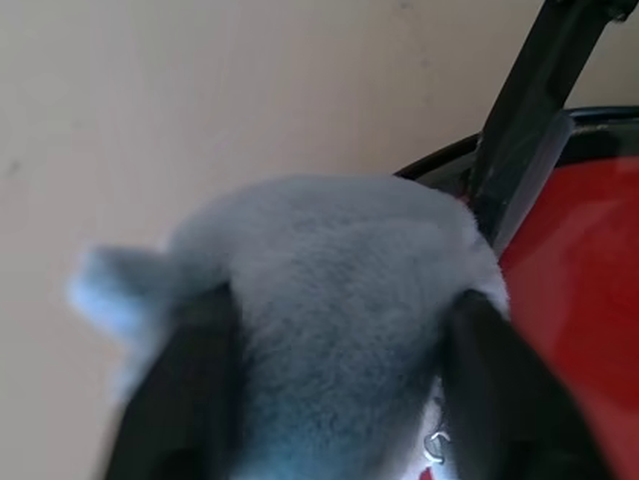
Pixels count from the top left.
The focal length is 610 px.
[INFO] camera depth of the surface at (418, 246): 12.4 centimetres
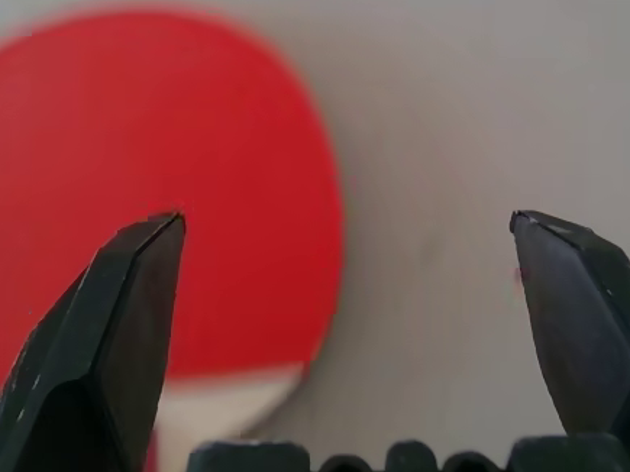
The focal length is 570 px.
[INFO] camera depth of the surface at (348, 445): 17.1 centimetres
